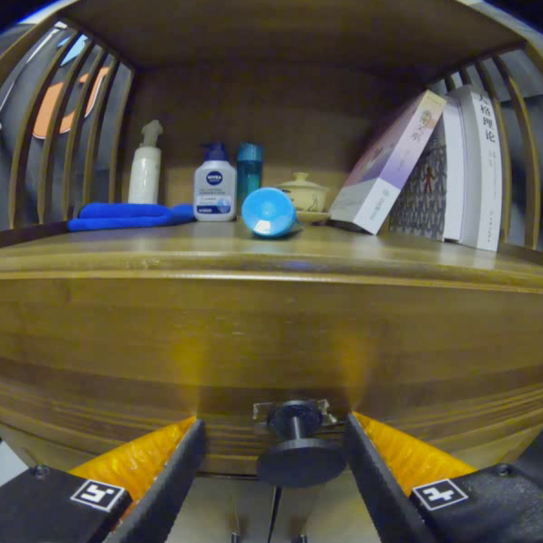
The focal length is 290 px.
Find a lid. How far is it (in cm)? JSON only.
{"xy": [266, 209], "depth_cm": 18.1}
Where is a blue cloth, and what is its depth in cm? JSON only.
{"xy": [105, 216], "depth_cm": 30.8}
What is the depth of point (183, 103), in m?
0.369
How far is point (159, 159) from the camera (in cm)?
38.2
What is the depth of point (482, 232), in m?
0.261
